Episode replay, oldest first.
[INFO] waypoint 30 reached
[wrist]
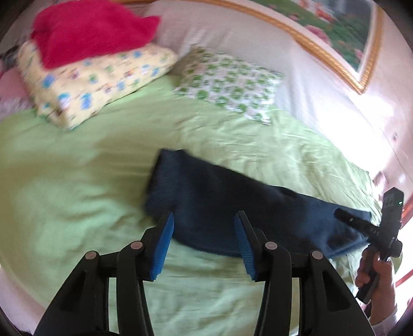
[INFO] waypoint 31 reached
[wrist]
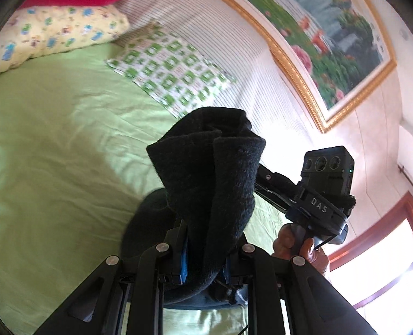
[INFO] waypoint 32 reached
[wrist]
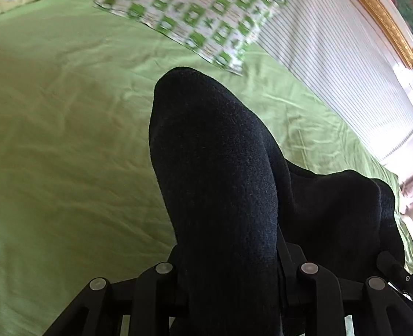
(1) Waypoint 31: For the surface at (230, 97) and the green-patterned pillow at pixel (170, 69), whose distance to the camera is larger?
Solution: the surface at (230, 97)
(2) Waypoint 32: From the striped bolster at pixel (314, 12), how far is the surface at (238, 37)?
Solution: 0.222 meters
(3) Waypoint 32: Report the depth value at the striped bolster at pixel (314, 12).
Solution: 0.412 meters
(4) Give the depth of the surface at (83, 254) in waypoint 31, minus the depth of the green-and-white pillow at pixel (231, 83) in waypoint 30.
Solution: -0.351 meters
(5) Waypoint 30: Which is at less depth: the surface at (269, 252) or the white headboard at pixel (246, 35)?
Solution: the surface at (269, 252)
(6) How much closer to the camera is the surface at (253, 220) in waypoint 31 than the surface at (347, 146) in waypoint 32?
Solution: 0.127 meters
